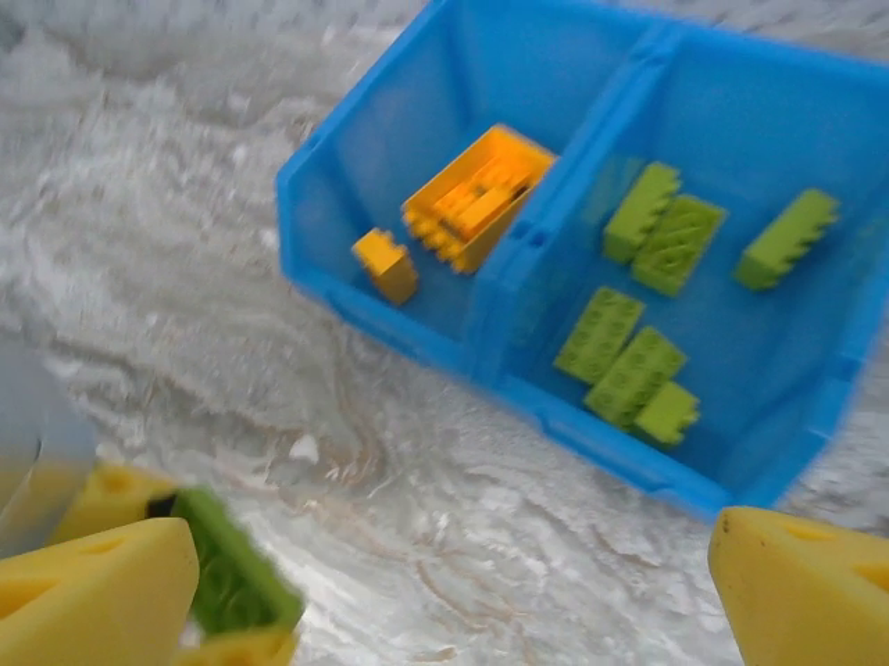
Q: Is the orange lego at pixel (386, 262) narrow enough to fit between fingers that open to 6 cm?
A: Yes
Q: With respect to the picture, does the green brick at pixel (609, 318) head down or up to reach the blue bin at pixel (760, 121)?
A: Up
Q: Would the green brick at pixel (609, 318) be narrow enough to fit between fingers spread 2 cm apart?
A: No
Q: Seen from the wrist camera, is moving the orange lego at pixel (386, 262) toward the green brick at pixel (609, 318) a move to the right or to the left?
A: Right
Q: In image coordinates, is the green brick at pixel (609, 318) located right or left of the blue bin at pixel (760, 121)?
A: Left
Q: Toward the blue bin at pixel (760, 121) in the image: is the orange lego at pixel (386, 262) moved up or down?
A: Up
